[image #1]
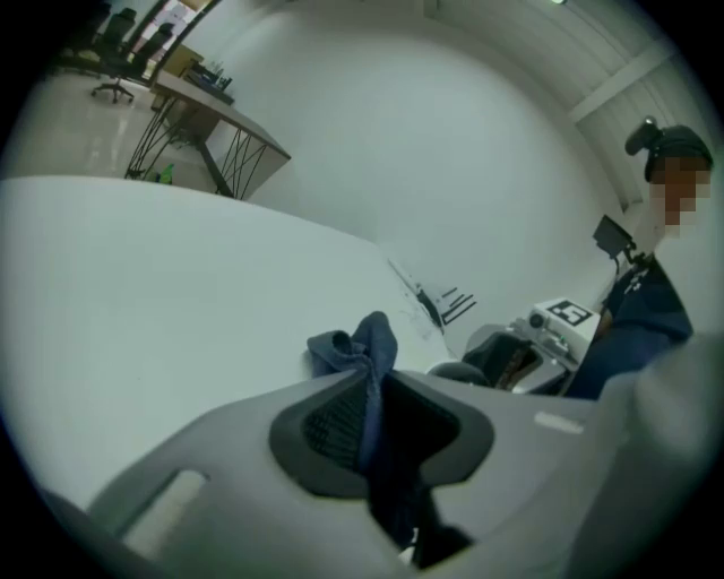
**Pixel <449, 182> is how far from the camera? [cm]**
87.1

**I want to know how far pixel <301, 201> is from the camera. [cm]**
107.0

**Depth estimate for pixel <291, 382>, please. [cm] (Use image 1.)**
11.2

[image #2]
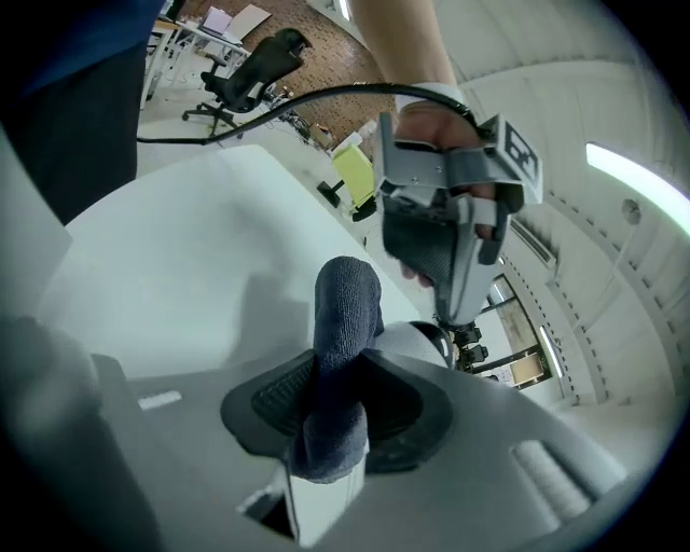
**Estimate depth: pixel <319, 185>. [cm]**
211.6

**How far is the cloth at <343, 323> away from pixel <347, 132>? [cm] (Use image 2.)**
459.0

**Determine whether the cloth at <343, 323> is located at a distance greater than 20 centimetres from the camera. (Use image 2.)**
No.

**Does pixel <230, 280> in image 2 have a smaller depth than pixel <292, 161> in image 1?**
Yes.

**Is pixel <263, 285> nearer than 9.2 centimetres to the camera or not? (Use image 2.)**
No.

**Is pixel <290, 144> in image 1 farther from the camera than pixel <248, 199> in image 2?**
Yes.

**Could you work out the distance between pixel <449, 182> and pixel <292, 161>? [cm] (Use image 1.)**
109.1

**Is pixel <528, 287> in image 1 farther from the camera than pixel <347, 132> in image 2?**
No.

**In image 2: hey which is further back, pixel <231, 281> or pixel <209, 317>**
pixel <231, 281>

